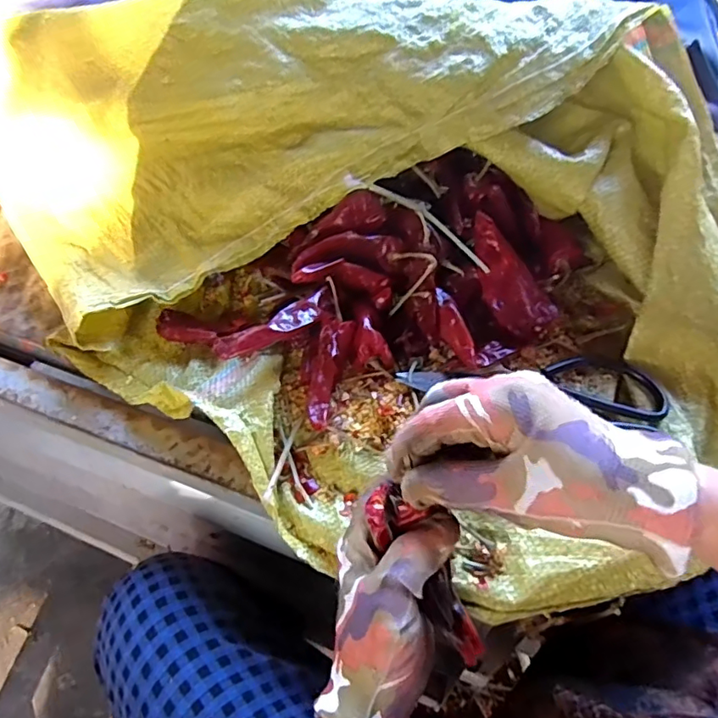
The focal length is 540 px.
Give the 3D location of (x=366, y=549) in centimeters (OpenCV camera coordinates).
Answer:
(0.4, 10.1, 28.4)

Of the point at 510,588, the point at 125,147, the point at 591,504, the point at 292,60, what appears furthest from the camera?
the point at 125,147

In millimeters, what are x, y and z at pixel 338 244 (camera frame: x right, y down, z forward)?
(-16, -89, 420)

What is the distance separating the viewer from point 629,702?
0.35 meters

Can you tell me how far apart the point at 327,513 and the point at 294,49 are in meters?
0.35

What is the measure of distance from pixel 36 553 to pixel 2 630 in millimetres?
128

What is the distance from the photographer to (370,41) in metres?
0.41

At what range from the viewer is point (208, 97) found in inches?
16.97

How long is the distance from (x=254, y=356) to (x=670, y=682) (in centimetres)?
38.6

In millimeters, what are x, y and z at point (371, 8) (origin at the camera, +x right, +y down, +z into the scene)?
(9, -264, 413)

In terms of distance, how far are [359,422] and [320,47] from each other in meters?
0.29

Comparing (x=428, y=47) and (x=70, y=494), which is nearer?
(x=428, y=47)

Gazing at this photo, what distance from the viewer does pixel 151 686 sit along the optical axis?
13.80 inches

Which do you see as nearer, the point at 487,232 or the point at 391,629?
the point at 391,629

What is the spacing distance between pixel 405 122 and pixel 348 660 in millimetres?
360

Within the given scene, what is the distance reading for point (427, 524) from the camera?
0.885ft

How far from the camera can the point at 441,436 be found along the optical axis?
0.846 ft

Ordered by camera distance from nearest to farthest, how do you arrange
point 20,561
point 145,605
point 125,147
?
point 145,605
point 125,147
point 20,561

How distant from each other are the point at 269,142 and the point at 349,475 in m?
0.28

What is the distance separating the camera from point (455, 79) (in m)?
0.39

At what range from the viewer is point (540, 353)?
0.44 meters

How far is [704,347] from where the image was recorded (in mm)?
426

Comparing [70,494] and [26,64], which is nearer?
[26,64]
